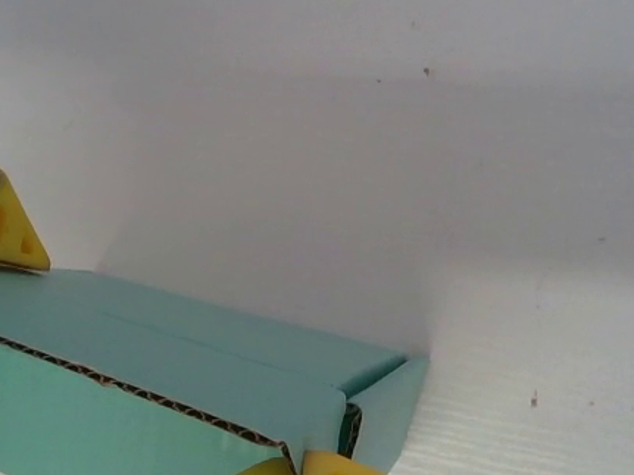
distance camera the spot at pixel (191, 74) 10.0 inches
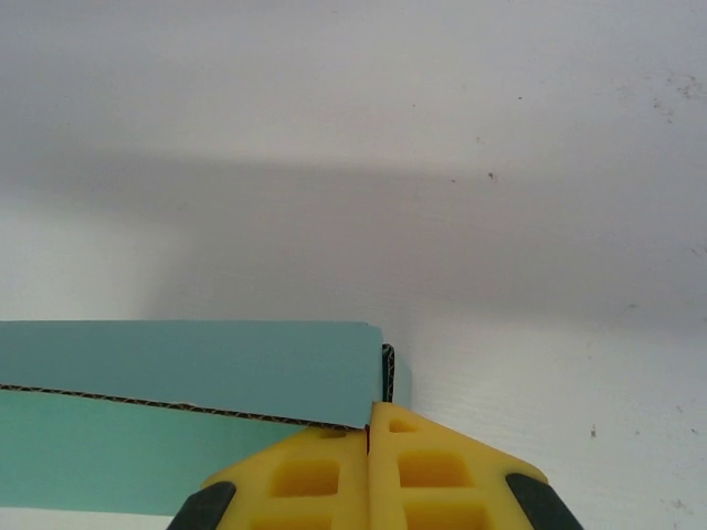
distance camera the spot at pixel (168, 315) 9.1 inches
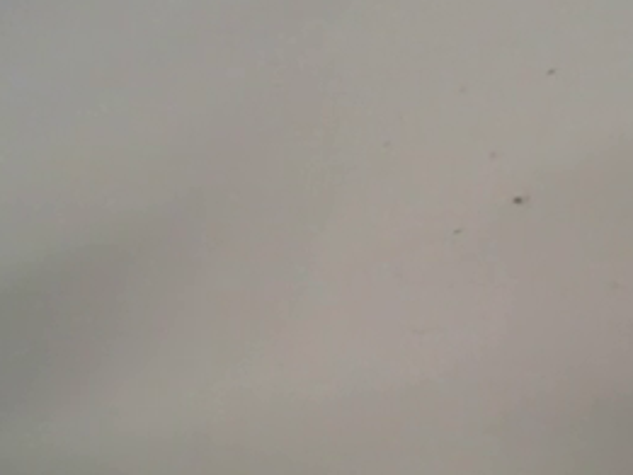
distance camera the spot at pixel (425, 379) 9.2 inches
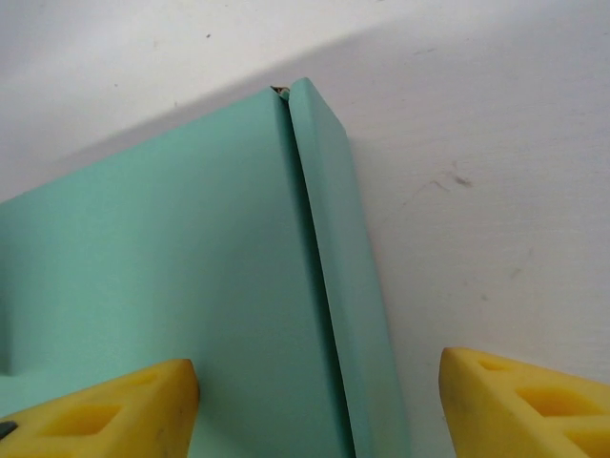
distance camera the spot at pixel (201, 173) 3.6 inches
